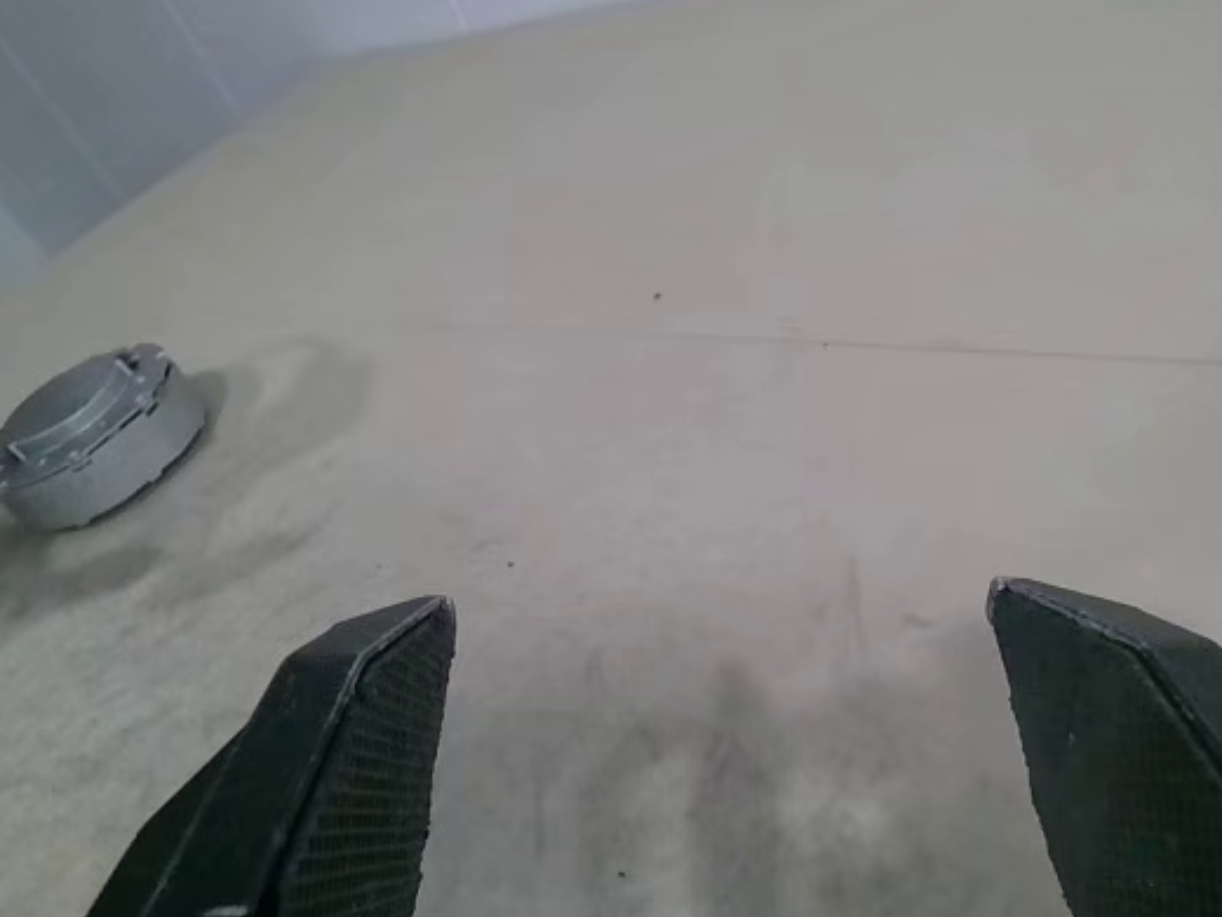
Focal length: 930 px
Operator: Does the lid at pixel (92, 436) stretch wider than 6 cm? Write 1 for yes and 0 for no.
Robot: 1
